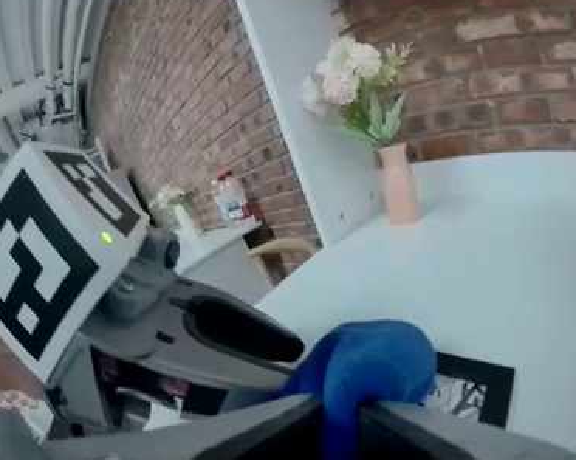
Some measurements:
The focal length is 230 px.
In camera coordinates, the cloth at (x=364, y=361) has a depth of 9.1 cm.
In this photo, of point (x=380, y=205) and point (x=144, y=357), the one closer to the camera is point (x=144, y=357).
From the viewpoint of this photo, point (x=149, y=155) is 157.7 cm away.
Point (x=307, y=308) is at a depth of 25.1 cm.
